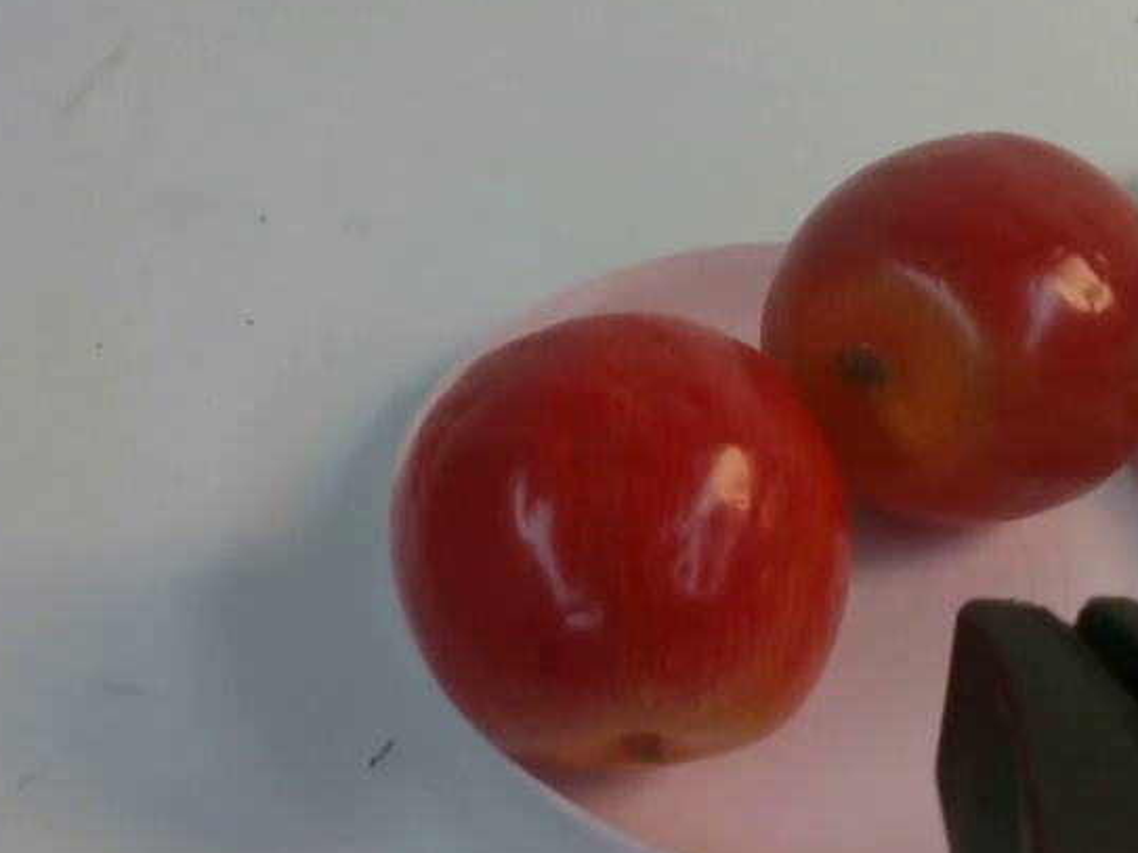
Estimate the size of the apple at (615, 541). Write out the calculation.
True size ≈ 7.8 cm
Endpoints: (393, 541), (847, 541)
Size in the image = 847 − 393 = 454 px
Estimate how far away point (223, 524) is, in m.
0.299
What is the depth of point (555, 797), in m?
0.232
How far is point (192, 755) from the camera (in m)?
0.253
